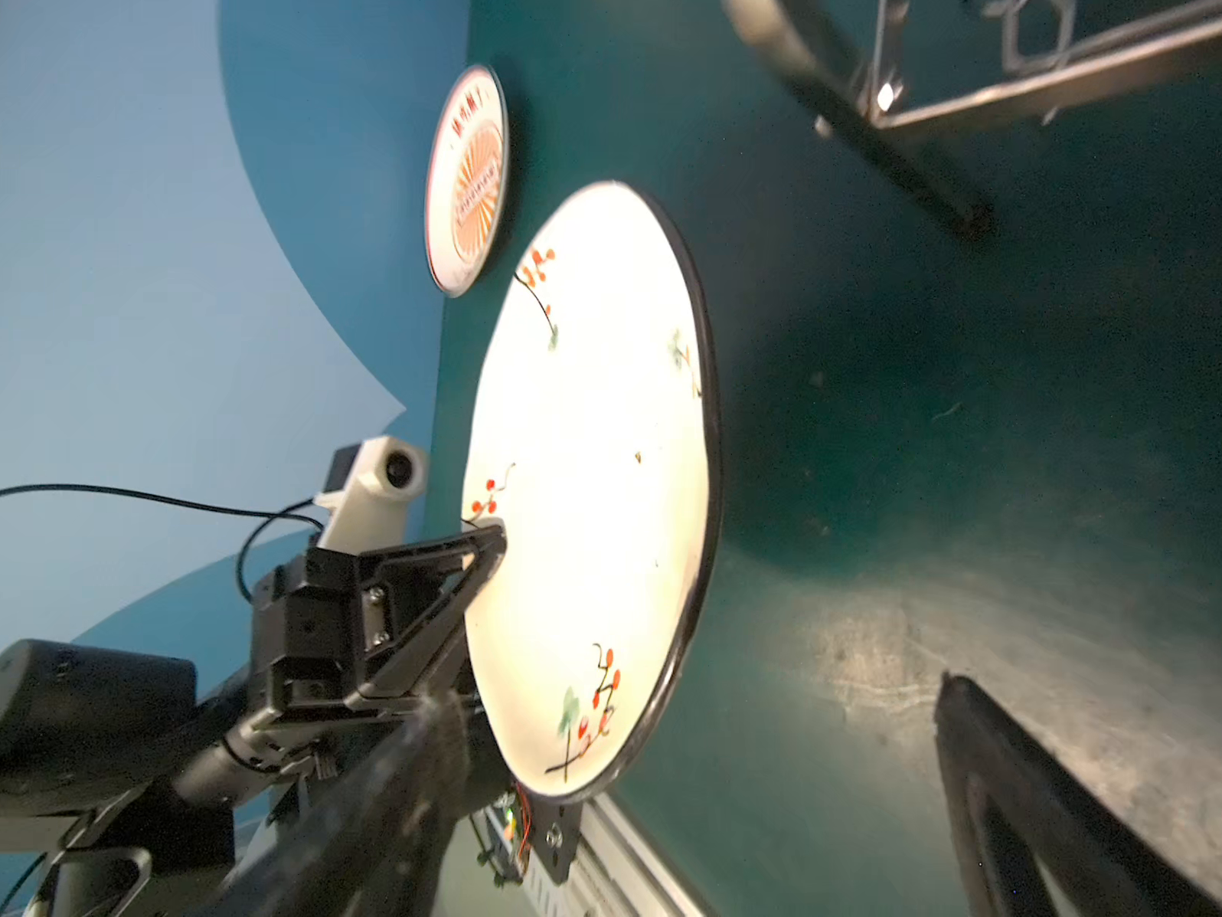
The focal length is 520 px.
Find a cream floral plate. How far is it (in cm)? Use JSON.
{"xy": [593, 452], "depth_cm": 19.1}
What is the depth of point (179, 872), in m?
0.228
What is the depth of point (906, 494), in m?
0.204
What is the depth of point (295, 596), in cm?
22.2
